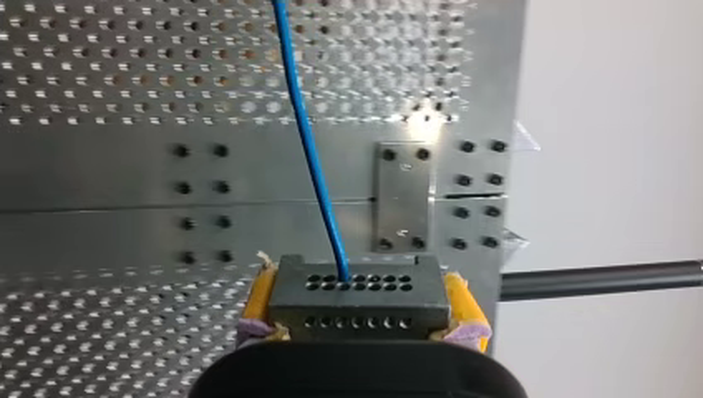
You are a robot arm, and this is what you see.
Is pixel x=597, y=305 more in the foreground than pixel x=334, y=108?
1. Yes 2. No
2
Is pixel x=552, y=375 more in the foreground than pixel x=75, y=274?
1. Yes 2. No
2
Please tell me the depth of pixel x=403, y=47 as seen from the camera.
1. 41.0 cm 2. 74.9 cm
1
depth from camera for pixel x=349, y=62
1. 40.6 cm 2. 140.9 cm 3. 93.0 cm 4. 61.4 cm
1
